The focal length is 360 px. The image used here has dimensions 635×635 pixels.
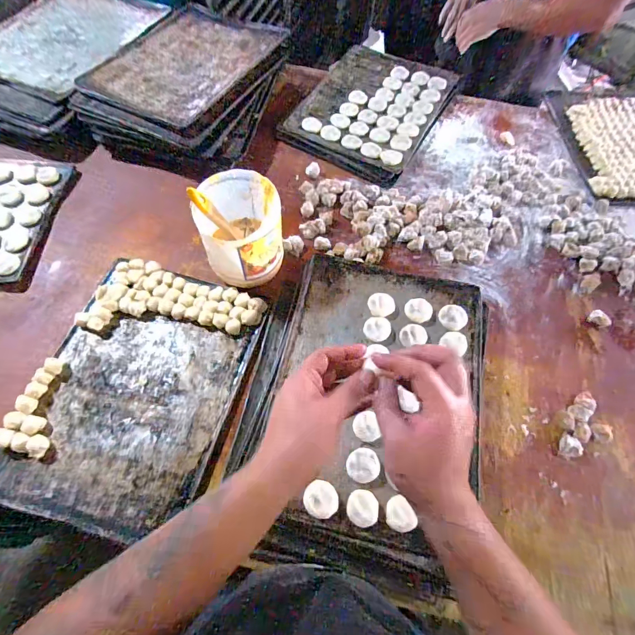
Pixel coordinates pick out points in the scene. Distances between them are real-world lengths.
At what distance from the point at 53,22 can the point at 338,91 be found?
78.8 centimetres

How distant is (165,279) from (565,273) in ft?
2.732

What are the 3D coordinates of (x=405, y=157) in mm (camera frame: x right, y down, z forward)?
(215, -389, 883)

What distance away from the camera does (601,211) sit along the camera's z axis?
0.844 metres

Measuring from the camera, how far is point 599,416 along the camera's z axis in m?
0.634

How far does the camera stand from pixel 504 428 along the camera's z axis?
0.623 meters

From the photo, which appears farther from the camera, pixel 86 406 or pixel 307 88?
pixel 307 88

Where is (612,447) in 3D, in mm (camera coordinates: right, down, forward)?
(495, 218, 607)

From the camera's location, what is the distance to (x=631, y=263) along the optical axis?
0.766 m

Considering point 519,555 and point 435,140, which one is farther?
point 435,140

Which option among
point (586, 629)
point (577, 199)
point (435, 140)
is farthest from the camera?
point (435, 140)

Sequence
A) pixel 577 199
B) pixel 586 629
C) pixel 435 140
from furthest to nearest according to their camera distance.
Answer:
pixel 435 140
pixel 577 199
pixel 586 629

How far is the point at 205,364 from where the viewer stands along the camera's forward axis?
649 mm

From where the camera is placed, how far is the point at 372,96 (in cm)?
99.6

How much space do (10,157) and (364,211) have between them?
0.819 metres

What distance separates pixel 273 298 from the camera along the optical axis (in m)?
0.688

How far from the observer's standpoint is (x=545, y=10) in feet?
2.964

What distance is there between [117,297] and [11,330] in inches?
8.67

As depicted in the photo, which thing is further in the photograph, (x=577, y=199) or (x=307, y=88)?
(x=307, y=88)

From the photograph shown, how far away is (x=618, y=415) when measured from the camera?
63.8 centimetres

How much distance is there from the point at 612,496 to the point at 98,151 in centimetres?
123.9

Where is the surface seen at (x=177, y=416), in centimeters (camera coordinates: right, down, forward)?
(-23.3, 16.5, 60.5)

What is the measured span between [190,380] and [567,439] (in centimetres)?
64.8
